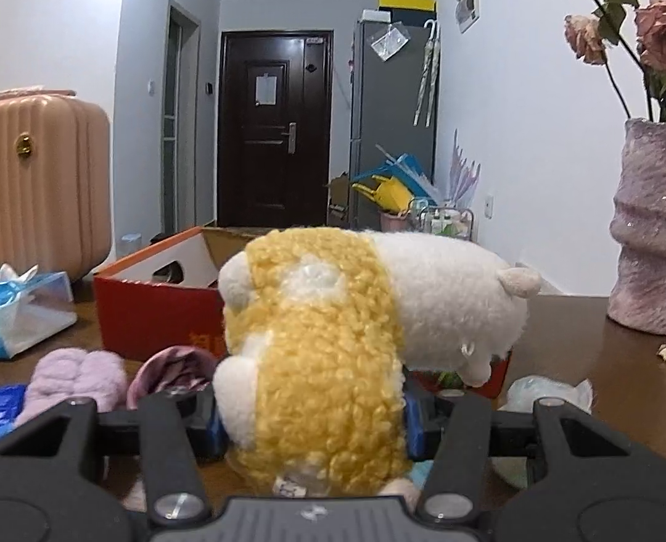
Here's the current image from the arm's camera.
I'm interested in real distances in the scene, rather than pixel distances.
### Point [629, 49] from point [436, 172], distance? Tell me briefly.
Estimated: 8 ft.

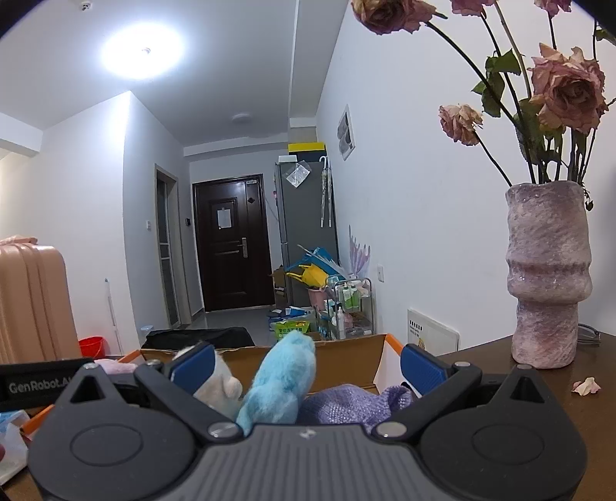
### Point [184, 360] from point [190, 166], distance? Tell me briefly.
Estimated: 16 ft.

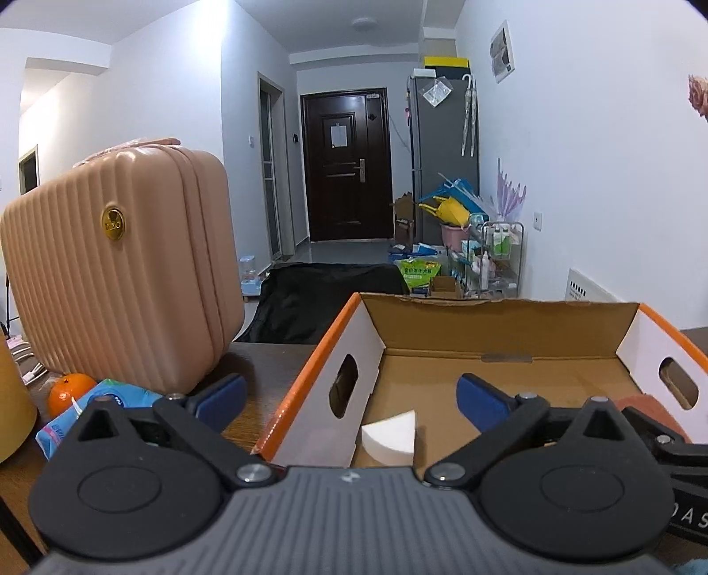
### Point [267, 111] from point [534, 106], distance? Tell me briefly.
Estimated: 9 ft.

